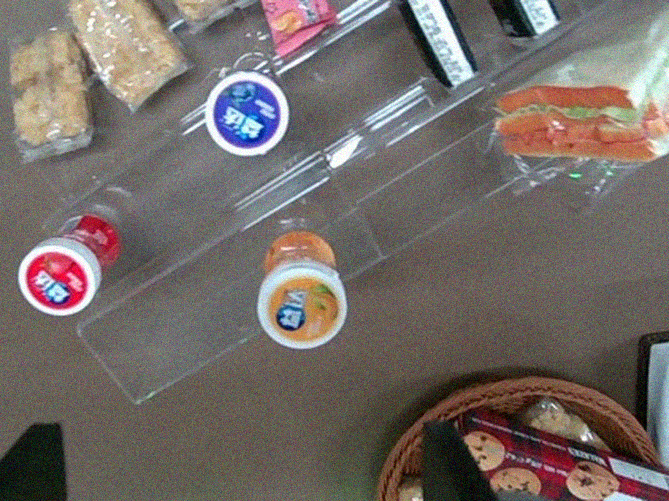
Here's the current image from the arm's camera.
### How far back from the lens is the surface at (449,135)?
The camera is 0.533 m from the surface at (449,135).

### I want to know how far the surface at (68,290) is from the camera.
It's roughly 0.428 m from the lens.

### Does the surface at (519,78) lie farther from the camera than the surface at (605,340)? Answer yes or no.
no

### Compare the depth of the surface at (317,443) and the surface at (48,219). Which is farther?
That's the surface at (317,443).

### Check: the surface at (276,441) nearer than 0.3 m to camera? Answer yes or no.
no

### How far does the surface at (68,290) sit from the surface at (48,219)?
~0.187 m

